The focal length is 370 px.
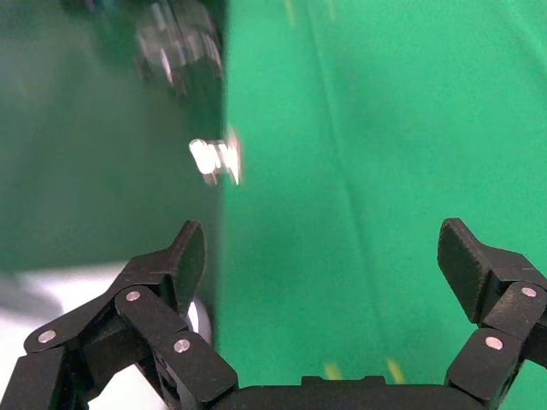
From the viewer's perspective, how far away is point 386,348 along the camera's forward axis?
369mm

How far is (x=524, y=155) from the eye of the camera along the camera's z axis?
0.44m

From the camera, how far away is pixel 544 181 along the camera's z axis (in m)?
0.42

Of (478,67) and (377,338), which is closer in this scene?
(377,338)

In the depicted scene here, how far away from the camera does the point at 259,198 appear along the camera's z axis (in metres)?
0.48

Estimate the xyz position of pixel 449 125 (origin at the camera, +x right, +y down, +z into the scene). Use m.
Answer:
(0.237, -0.106, 0.484)

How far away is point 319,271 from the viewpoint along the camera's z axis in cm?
42.0

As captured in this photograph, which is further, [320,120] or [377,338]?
[320,120]

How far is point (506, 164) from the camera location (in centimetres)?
44.2

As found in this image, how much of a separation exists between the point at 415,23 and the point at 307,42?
0.587ft

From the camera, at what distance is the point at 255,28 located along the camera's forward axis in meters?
0.65

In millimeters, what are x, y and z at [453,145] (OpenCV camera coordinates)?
(234, -77, 469)

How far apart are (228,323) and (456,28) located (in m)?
0.55

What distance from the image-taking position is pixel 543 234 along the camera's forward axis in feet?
1.29

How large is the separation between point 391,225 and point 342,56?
0.991 feet

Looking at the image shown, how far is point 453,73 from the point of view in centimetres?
52.6

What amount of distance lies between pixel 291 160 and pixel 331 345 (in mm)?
242

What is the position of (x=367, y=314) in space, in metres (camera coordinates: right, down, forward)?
(0.100, 0.117, 0.388)

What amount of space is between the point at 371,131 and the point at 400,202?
0.12 metres

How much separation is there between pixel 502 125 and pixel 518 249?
177 millimetres

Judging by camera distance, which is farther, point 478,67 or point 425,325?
point 478,67
